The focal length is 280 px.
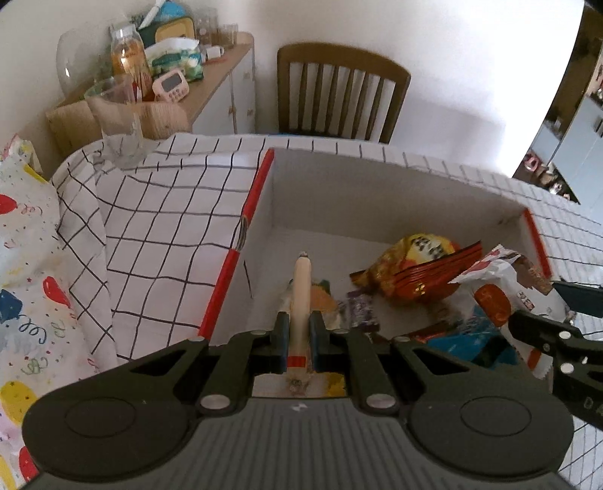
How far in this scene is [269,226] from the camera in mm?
285

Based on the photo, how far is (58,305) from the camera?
0.634 feet

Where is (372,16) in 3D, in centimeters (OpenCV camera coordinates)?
(23.8, -75.5, 64.7)

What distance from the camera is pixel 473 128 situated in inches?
36.77

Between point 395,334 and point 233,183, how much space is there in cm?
26.4

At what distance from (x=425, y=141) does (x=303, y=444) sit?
1223mm

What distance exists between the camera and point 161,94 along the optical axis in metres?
0.402

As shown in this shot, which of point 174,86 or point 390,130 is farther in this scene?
point 390,130

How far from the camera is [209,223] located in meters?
0.314

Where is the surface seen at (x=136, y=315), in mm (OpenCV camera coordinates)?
(-162, 64, 244)

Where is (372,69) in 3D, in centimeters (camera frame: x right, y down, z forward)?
(23.7, -58.2, 74.5)

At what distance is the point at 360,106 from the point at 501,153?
0.741 metres

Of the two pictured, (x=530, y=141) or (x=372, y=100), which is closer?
(x=372, y=100)

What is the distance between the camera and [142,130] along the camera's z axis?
1.290 feet

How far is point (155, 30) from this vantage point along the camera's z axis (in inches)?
17.74

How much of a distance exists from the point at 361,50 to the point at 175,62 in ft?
1.917

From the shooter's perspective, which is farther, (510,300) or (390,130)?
(390,130)

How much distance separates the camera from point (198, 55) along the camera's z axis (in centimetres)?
47.0

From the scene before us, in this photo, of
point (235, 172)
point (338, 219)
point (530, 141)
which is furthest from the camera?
point (530, 141)

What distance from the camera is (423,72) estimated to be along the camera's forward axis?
0.788 metres

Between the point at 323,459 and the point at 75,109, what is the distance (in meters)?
0.575

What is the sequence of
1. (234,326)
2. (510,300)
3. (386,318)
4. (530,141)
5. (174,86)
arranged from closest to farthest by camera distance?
(510,300), (234,326), (386,318), (174,86), (530,141)

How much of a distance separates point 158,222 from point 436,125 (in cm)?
107.9
